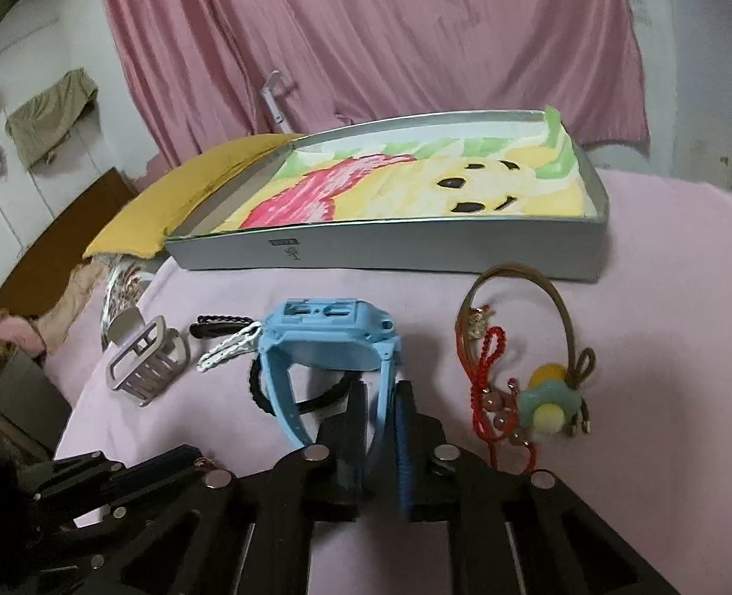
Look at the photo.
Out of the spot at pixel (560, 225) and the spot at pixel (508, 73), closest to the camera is the spot at pixel (560, 225).
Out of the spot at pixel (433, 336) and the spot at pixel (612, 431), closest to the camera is the spot at pixel (612, 431).
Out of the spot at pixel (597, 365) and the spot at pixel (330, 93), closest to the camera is the spot at pixel (597, 365).
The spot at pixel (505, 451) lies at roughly 8.8 centimetres from the camera.
